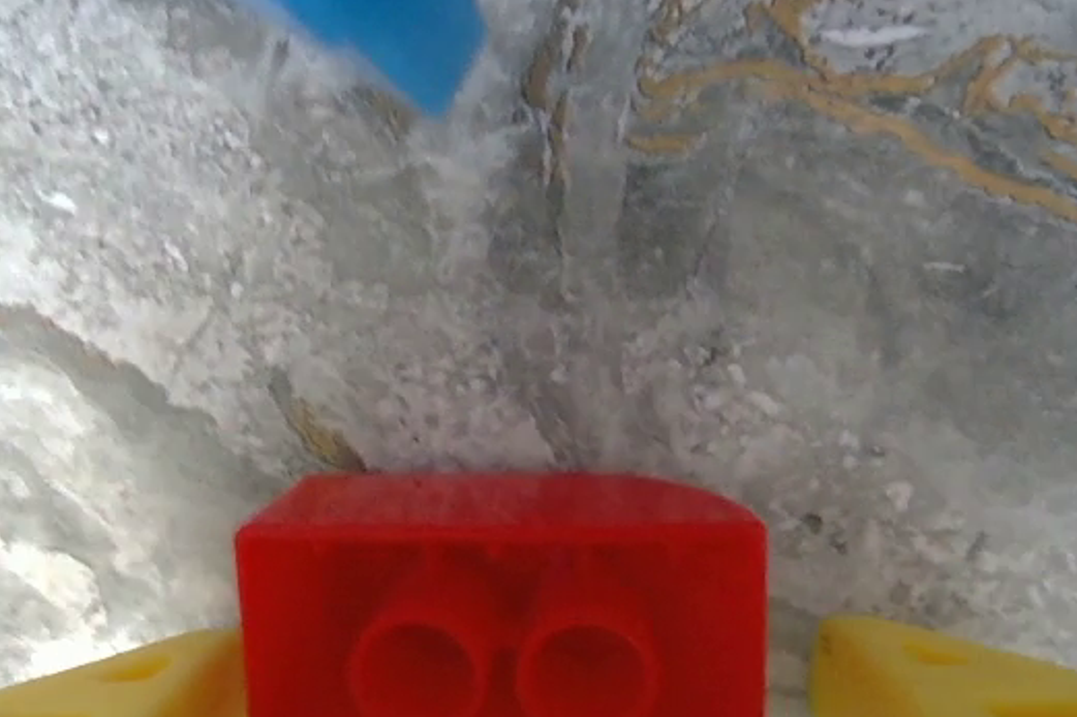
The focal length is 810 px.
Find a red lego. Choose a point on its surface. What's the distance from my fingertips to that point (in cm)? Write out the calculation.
Where the fingertips would meet: at (532, 661), depth ≈ 9.3 cm
Red lego: at (495, 660), depth ≈ 7.4 cm
Forward = object depth − fingertip depth = 7.4 − 9.3 = -1.9 cm
Right of the fingertips ≈ -0.4 cm
Down from the fingertips ≈ -0.8 cm
Distance = √(forward² + right² + down²) = √((-1.9)² + (-0.4)² + (-0.8)²) = 2.1 cm
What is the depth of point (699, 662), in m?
0.07
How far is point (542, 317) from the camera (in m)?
0.09
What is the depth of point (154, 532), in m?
0.10
